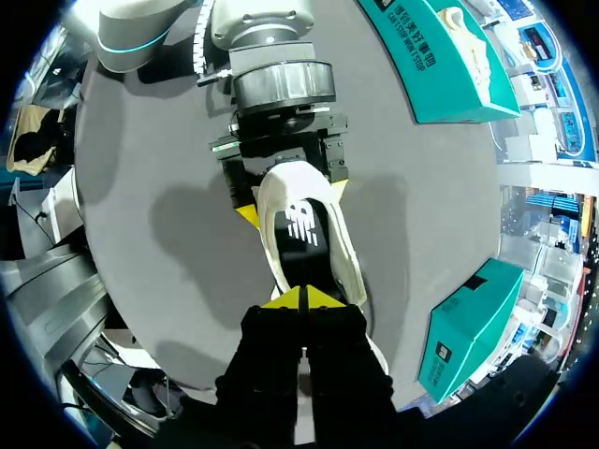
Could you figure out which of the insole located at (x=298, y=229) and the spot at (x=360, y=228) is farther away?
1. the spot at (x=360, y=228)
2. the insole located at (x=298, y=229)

1.

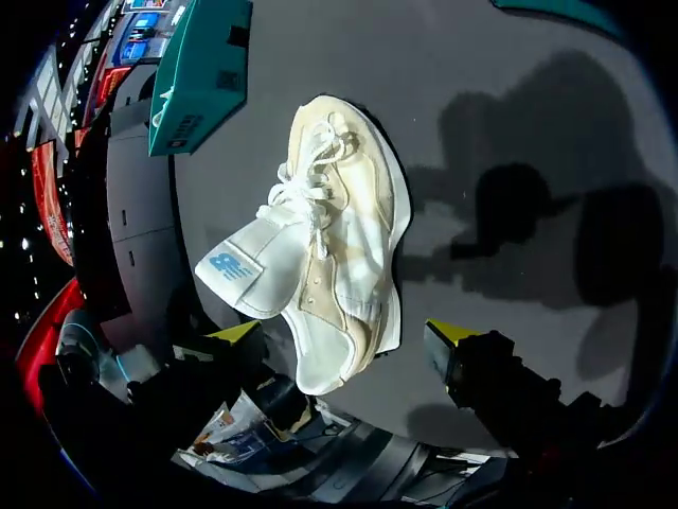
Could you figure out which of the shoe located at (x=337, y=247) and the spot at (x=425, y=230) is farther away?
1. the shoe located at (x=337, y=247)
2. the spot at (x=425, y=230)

2.

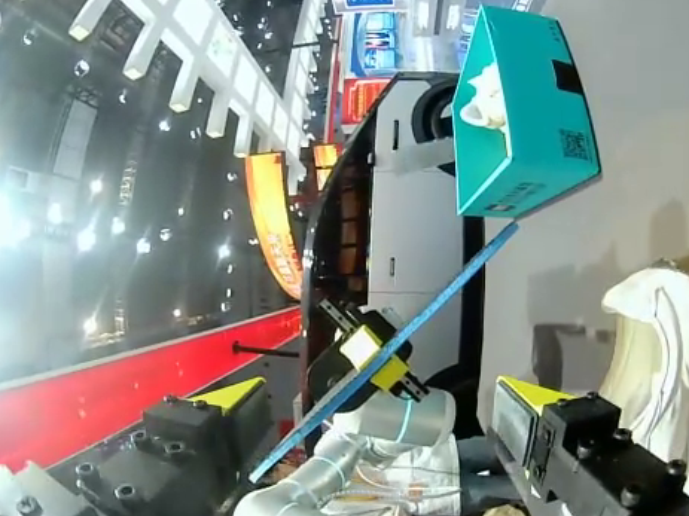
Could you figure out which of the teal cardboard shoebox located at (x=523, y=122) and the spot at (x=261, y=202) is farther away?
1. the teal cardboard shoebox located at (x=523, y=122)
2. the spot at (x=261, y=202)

2.

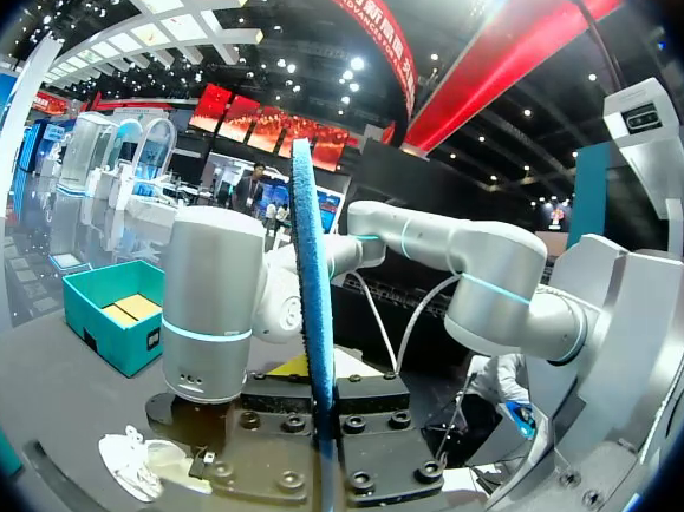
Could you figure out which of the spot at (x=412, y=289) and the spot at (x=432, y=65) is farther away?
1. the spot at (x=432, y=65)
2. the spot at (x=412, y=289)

1.

